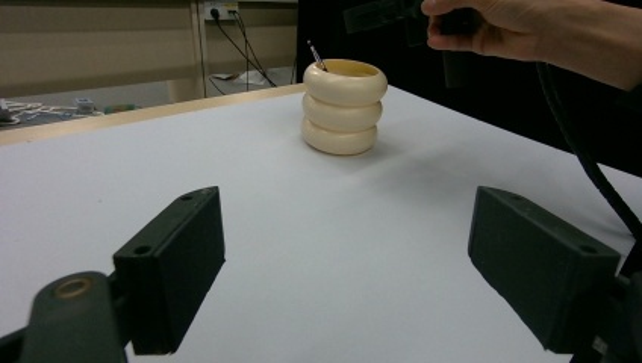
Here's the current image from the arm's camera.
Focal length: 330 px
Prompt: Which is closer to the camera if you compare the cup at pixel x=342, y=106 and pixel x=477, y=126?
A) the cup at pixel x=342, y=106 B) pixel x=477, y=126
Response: A

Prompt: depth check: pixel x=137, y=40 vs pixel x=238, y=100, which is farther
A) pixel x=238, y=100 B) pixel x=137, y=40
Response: B

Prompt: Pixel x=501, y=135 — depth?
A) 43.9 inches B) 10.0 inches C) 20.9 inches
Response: C

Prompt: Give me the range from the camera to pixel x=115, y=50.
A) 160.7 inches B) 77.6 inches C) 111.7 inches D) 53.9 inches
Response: D

